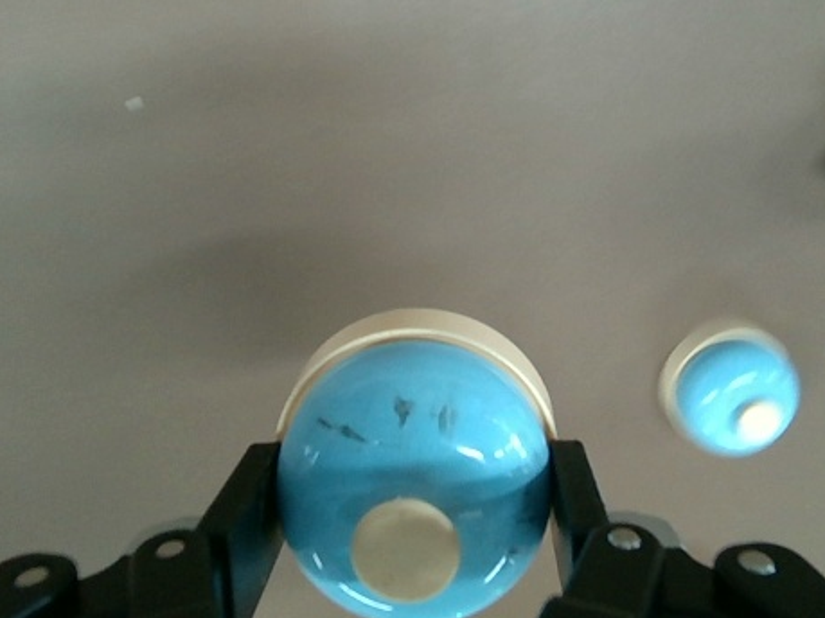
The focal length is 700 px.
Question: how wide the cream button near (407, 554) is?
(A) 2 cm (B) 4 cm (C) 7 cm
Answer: (A)

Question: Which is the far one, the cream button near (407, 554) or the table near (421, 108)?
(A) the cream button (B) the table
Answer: (B)

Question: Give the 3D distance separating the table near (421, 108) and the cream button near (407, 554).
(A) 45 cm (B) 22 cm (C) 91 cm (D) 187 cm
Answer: (B)

